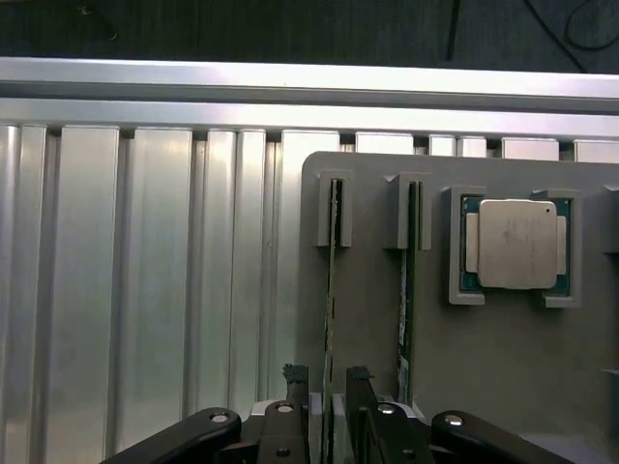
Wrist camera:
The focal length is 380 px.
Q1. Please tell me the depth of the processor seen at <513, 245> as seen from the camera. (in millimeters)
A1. 181

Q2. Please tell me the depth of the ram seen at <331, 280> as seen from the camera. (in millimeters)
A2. 170

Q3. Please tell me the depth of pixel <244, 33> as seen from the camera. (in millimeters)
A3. 1071

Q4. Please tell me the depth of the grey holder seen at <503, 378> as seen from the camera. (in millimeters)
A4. 192

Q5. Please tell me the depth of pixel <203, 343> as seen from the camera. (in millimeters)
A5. 201

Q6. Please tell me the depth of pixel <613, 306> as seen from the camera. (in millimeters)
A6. 194

